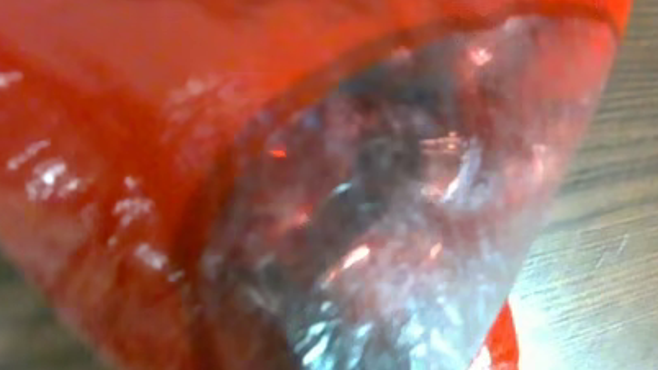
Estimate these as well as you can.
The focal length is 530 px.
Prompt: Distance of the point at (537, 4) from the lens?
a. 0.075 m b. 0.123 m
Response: b

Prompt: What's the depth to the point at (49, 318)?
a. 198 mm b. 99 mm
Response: b

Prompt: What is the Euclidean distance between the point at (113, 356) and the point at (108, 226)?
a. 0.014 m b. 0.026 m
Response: b

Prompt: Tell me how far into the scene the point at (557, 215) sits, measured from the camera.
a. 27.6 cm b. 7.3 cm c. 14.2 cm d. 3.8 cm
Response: c

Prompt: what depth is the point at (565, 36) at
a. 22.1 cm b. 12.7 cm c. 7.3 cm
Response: b

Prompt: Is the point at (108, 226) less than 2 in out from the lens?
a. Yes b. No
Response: b

